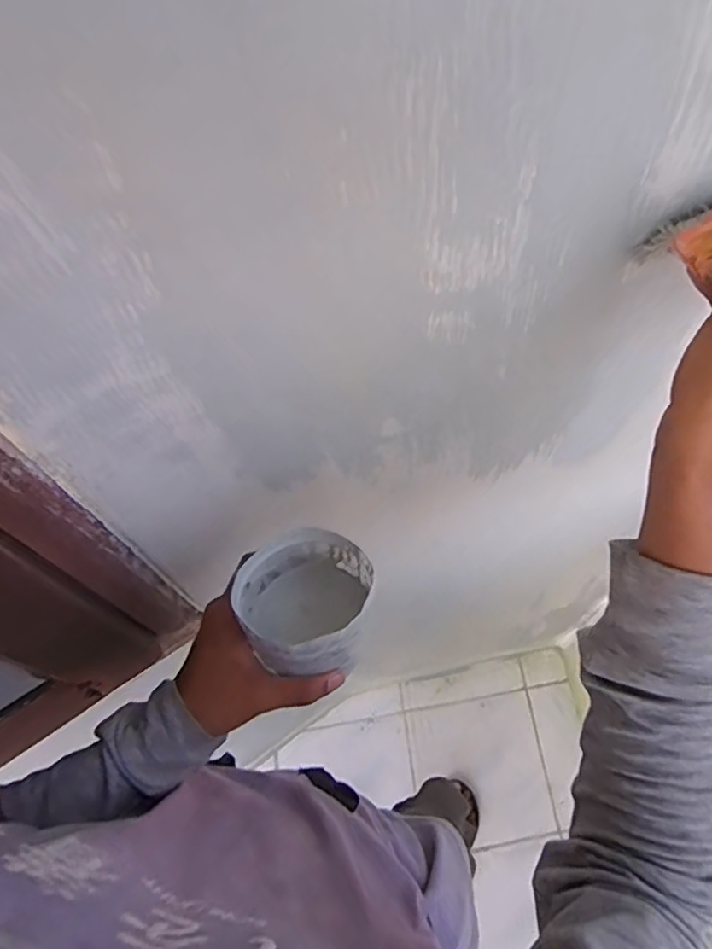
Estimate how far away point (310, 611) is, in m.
0.39
